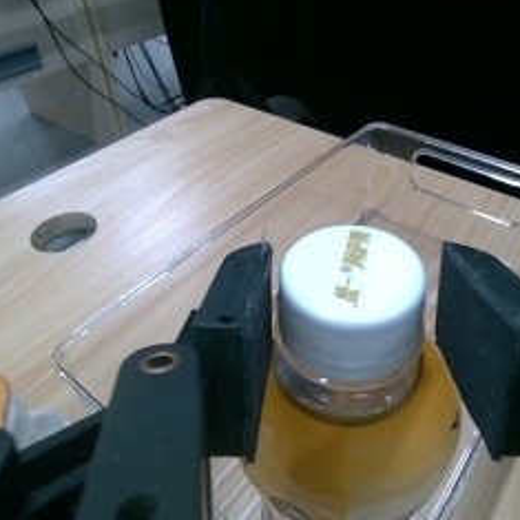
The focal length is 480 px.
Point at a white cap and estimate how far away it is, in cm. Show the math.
Position in the image: (352, 273)
Edge pixels: (350, 226), (350, 379)
Apparent size = 379 - 226 = 153 px
Physical size ≈ 3.1 cm
Depth = focal length * physical size / apparent size = 480 * 3.1 / 153 = 9.7 cm
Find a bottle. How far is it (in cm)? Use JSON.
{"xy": [361, 403], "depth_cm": 9.0}
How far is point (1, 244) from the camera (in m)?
0.367
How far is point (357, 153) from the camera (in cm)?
34.8
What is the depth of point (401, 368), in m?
0.090
